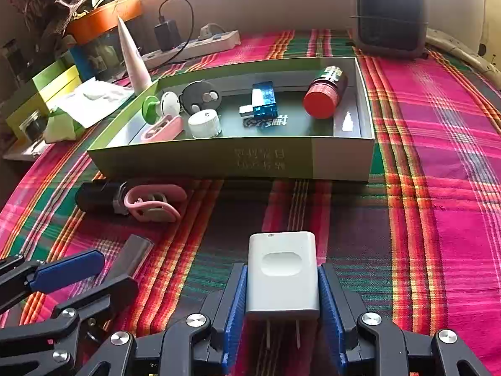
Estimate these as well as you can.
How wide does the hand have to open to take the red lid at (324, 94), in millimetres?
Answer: That'd be about 27 millimetres.
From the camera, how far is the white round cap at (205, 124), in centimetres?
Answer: Maybe 20.6 centimetres.
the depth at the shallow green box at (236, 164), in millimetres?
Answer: Depth: 173 millimetres.
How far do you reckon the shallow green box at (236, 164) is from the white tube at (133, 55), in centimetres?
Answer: Best guess: 29.9 centimetres.
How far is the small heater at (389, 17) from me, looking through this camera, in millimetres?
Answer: Roughly 276 millimetres.
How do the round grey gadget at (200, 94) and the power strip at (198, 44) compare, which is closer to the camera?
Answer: The round grey gadget, I think.
